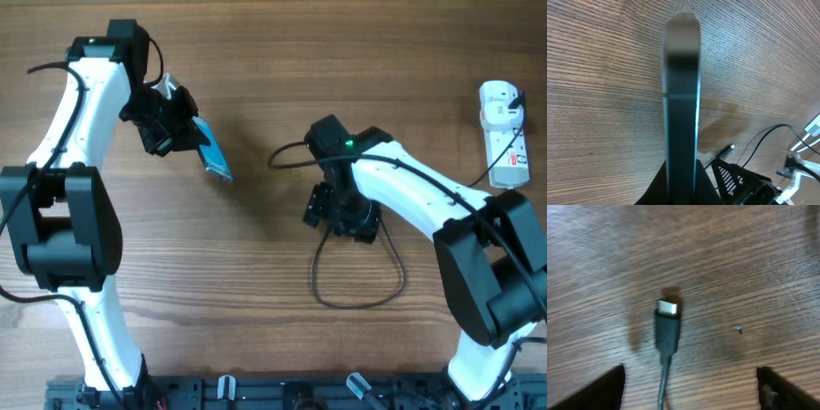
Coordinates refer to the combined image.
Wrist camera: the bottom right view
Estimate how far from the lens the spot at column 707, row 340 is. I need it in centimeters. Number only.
9.7
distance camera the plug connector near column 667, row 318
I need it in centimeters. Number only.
8.7
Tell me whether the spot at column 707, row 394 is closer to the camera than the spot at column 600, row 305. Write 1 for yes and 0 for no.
0
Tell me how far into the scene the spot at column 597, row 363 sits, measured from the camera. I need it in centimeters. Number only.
11.0
